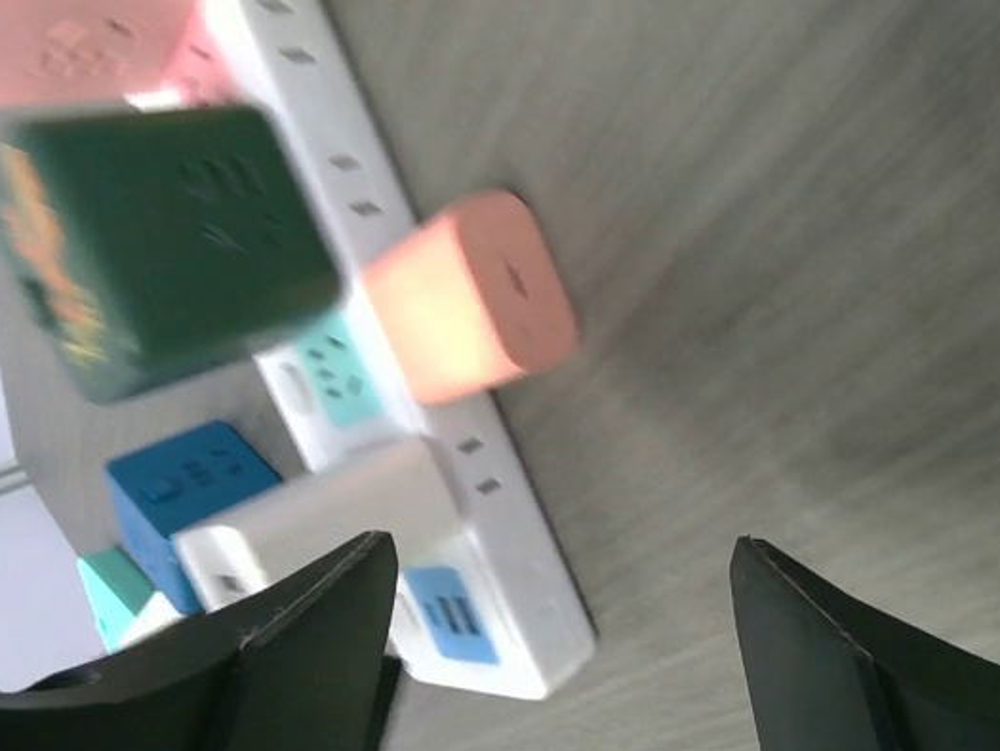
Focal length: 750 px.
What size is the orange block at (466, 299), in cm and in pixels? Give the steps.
Real span ≈ 4.7 cm
Edge pixels: (387, 333), (553, 264)
Apparent span = √((553 − 387)² + (333 − 264)²) = 180 px
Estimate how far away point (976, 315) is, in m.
0.128
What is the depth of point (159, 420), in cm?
44.7
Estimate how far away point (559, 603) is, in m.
0.226
